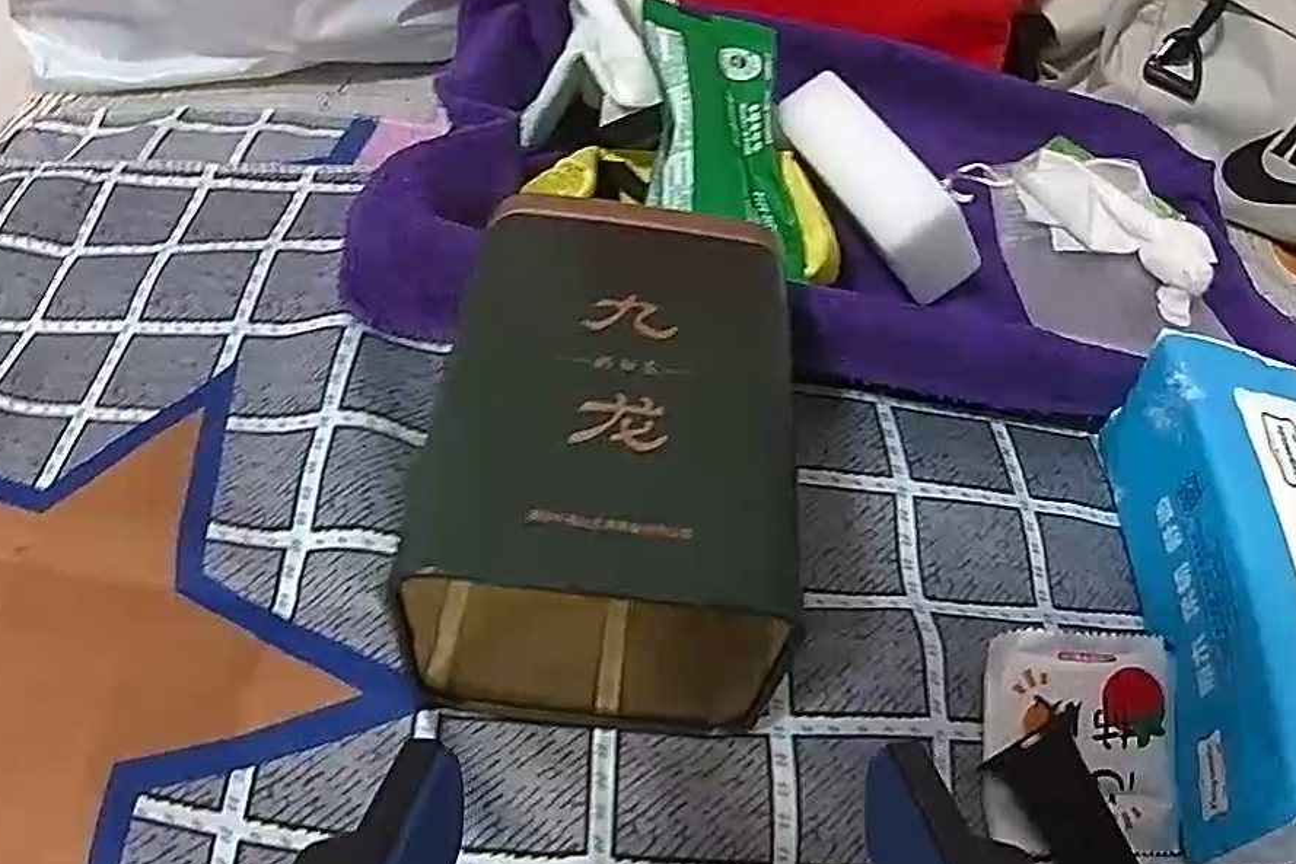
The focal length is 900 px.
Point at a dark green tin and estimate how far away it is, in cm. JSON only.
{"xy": [607, 469], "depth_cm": 17.4}
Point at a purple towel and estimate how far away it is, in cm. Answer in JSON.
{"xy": [971, 353], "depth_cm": 26.4}
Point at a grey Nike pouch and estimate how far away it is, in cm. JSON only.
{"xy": [1277, 105], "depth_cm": 35.5}
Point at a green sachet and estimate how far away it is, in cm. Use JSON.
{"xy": [723, 134], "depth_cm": 27.9}
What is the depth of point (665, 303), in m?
0.204
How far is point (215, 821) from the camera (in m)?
0.179
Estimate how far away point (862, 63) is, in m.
0.378
